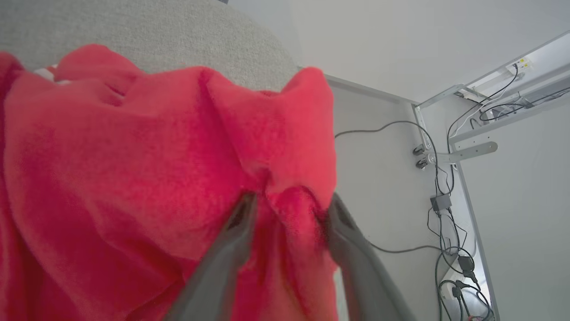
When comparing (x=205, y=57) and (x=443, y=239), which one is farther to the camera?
(x=443, y=239)

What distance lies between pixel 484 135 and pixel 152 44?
1.08 meters

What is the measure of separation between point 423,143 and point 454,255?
43.4 centimetres

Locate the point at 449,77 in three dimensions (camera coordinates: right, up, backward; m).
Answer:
(0.596, 0.300, -0.778)

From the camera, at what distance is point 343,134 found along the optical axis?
0.72 meters

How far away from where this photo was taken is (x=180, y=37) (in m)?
0.21

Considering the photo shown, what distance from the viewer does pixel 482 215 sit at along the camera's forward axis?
2.642 ft

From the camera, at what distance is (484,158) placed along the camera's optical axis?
81.1 centimetres

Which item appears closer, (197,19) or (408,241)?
(197,19)

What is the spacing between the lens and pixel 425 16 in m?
0.53

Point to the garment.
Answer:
[133, 155]

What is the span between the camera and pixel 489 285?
75.7 centimetres

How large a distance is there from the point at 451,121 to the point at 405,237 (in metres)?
0.73

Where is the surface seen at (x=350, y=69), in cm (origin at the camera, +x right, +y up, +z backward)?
(21.0, 29.1, -70.1)

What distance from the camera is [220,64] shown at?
225mm

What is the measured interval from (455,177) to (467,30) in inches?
23.60

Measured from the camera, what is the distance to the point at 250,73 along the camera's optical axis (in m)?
0.24

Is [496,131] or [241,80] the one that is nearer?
[241,80]
